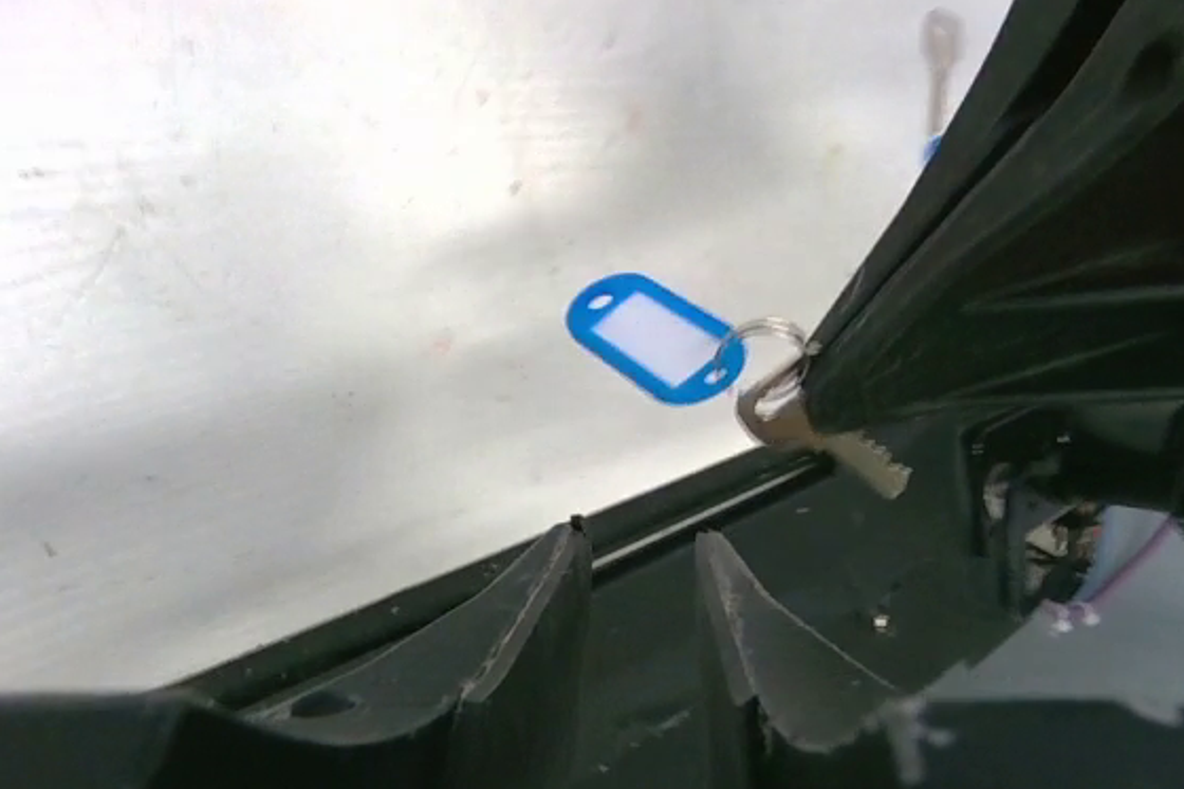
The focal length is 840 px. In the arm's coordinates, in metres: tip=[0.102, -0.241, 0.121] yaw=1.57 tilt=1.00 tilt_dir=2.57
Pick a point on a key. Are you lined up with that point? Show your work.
Key: at (785, 428)
Where the gripper would land if lowered straight down: (394, 476)
Error right in the picture ~ 0.036 m
Error up in the picture ~ 0.020 m
Picture right, in the arm's axes = (cos(yaw), sin(yaw)) = (cos(1.57), sin(1.57)) = (0.001, 1.000)
Picture up, in the arm's axes = (-sin(yaw), cos(yaw)) = (-1.000, 0.001)
Move = error right * picture right + error up * picture up = 0.036 * (0.001, 1.000) + 0.020 * (-1.000, 0.001) = (-0.020, 0.036) m
New position = tip + move = (0.102, -0.241) + (-0.020, 0.036) = (0.082, -0.205) m
Length of the move = sqrt((-0.020)**2 + 0.036**2) = 0.041 m
Lined up (within 0.02 m)? 0.041 >= 0.02, so no
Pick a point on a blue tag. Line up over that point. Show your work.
Blue tag: at (631, 322)
Where the gripper would land if lowered straight down: (394, 476)
Error right in the picture ~ 0.019 m
Error up in the picture ~ 0.041 m
Picture right, in the arm's axes = (cos(yaw), sin(yaw)) = (cos(1.57), sin(1.57)) = (0.001, 1.000)
Picture up, in the arm's axes = (-sin(yaw), cos(yaw)) = (-1.000, 0.001)
Move = error right * picture right + error up * picture up = 0.019 * (0.001, 1.000) + 0.041 * (-1.000, 0.001) = (-0.041, 0.019) m
New position = tip + move = (0.102, -0.241) + (-0.041, 0.019) = (0.061, -0.222) m
Length of the move = sqrt((-0.041)**2 + 0.019**2) = 0.045 m
Lined up already (within 0.02 m)? 0.045 >= 0.02, so no
